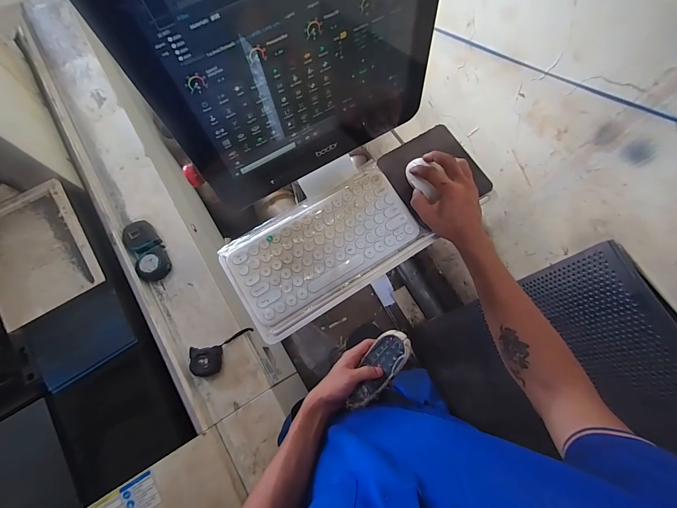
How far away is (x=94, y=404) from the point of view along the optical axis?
0.719m

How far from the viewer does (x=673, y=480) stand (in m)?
0.272

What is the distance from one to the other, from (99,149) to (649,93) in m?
1.256

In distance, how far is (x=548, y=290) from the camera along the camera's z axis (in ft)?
2.660

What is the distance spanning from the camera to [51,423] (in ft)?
2.335

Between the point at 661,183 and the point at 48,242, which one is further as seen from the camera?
the point at 48,242

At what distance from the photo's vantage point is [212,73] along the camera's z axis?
0.300m

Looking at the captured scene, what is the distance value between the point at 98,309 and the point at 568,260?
1.115 metres

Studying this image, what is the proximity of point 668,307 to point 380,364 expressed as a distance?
23.05 inches

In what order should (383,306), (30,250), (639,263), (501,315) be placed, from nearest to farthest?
(501,315)
(639,263)
(30,250)
(383,306)

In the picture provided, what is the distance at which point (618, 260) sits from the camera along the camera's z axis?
0.657 meters

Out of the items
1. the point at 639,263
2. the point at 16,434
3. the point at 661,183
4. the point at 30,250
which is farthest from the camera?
the point at 30,250

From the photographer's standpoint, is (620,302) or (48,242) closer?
(620,302)

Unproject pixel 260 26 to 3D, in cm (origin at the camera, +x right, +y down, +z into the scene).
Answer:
(-7.0, -20.3, 28.8)

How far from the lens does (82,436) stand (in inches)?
27.47

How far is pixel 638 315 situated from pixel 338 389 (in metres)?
0.619

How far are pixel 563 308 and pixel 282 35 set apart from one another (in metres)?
0.846

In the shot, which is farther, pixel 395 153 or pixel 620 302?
pixel 620 302

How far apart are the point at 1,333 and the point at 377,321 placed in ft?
4.246

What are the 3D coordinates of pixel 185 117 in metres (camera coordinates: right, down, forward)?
(-0.151, -0.135, 0.320)

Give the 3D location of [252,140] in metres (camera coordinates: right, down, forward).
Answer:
(-0.103, -0.135, 0.386)

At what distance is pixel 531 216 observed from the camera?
32.88 inches

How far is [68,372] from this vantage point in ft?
2.405
